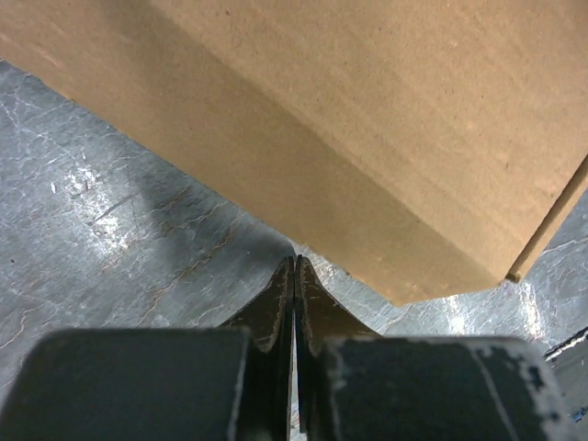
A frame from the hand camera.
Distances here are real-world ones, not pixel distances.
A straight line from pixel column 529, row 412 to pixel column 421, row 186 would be 7.8 cm long.
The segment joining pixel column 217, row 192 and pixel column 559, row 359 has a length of 24.1 cm.
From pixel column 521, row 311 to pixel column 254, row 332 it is 19.4 cm.
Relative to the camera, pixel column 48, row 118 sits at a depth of 11.5 cm.
